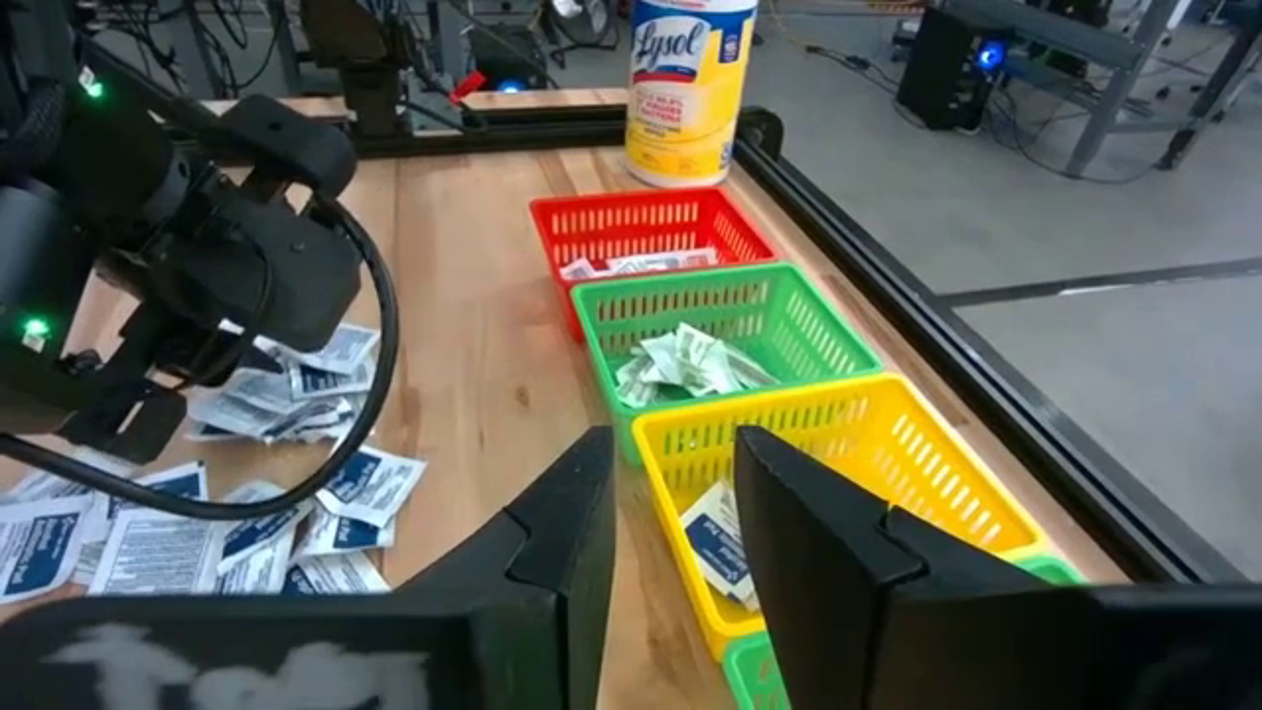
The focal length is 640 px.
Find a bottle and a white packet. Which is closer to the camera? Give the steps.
Bottle: at (695, 32), depth ≈ 53.2 cm
White packet: at (365, 494), depth ≈ 32.3 cm
Depths: 32.3 < 53.2
Answer: white packet
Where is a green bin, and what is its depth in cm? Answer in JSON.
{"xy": [756, 304], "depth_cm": 43.4}
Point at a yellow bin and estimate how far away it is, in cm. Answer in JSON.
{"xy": [860, 423], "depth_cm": 35.5}
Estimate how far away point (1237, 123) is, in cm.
365.3
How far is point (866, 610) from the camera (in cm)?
6.7
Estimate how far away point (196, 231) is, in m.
0.254
